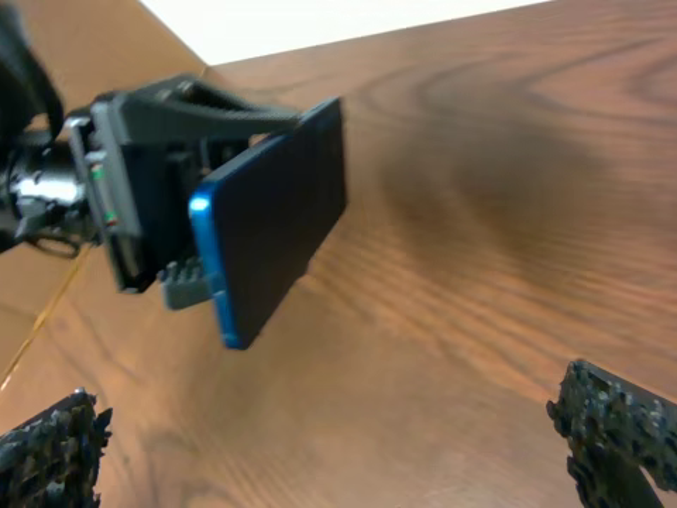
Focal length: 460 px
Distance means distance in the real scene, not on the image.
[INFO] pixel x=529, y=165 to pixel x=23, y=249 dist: 83 centimeters
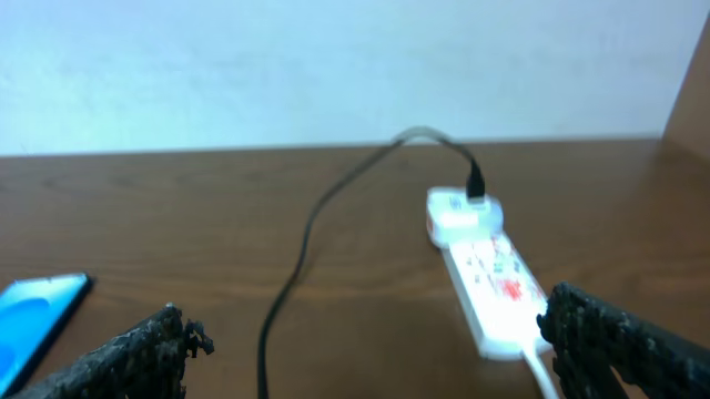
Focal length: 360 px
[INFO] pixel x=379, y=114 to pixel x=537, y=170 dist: 25 centimeters
